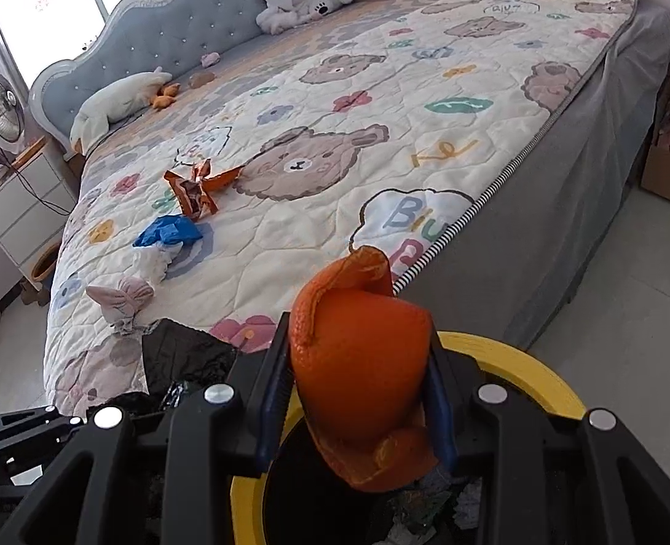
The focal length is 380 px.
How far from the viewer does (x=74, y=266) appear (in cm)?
54.9

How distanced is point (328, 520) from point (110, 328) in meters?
0.327

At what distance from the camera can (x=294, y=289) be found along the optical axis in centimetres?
36.3

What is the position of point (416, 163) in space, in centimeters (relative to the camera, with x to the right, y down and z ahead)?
(9.8, -13.0, 43.4)

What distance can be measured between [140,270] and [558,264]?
60.7cm

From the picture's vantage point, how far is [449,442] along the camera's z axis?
2.76 inches

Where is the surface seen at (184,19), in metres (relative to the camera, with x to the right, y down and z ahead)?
(-0.956, -1.491, 1.788)

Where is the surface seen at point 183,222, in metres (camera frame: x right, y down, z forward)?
(-0.203, -0.062, 0.474)

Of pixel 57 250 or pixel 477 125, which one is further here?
pixel 57 250

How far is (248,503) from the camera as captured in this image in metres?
0.255

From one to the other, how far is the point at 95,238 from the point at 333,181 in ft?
1.527

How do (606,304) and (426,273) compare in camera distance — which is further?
(606,304)

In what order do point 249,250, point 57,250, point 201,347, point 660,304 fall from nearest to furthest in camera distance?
point 201,347, point 249,250, point 660,304, point 57,250

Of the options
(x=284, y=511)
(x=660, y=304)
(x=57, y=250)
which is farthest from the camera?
(x=57, y=250)

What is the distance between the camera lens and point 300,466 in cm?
31.2

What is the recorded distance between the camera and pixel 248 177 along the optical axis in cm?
55.9

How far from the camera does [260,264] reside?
1.303 ft

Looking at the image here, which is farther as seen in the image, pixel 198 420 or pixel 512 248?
pixel 512 248

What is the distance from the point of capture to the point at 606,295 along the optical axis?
787mm

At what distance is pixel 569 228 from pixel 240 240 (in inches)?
19.00

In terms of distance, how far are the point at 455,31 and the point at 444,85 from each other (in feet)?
1.500

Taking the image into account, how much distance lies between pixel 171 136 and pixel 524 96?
0.966m

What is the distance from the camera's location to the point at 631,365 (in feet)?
2.130
